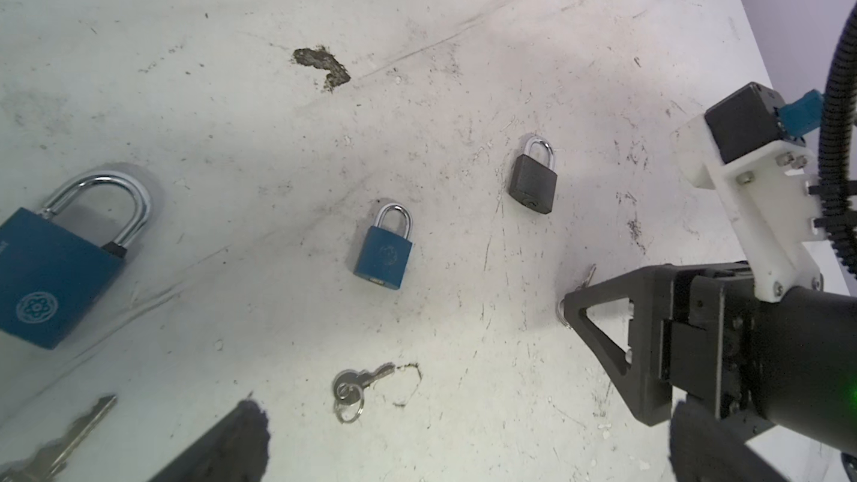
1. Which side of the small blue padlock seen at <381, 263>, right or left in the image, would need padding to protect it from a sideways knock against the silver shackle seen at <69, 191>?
Left.
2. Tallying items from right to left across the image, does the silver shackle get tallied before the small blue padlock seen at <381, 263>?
No.
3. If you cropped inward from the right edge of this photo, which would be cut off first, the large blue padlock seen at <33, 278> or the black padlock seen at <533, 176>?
The black padlock.
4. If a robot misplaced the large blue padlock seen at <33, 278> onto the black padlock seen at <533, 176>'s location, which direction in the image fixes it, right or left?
Left.
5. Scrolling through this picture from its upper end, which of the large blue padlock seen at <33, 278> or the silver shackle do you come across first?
The silver shackle.
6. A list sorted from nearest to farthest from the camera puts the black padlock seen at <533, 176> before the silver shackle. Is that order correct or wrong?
Wrong.
